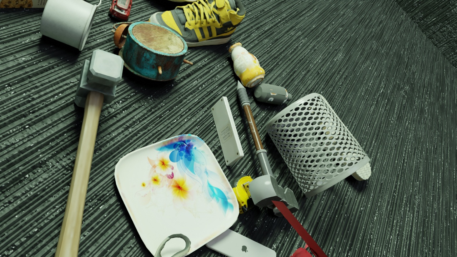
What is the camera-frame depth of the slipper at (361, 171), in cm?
88.2
